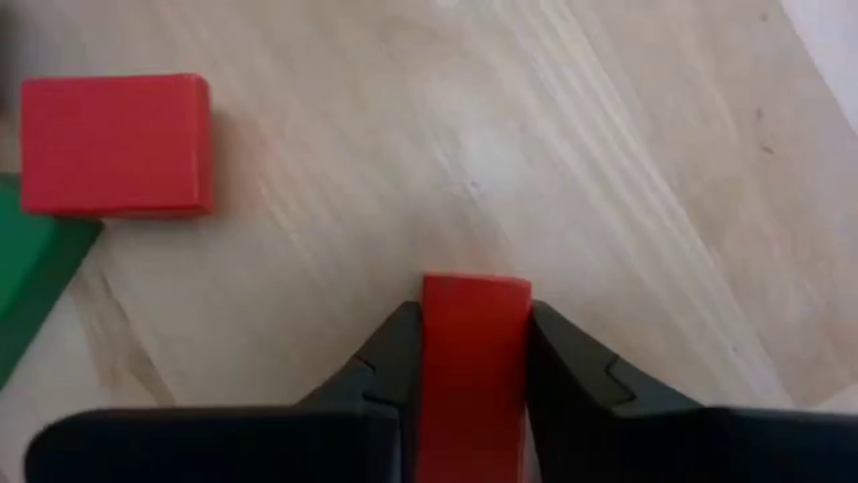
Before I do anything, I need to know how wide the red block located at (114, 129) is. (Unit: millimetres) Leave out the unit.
38

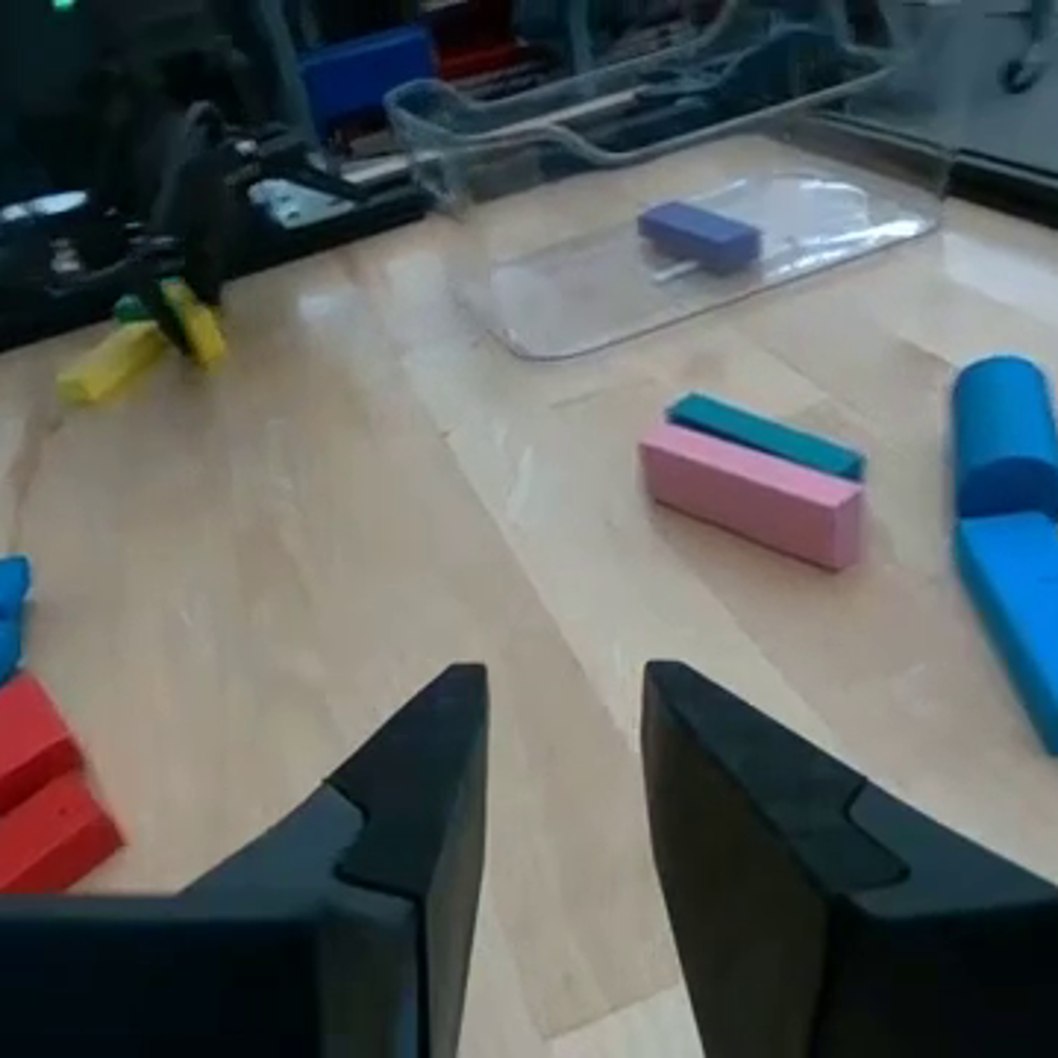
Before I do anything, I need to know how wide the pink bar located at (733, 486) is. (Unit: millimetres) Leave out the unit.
26

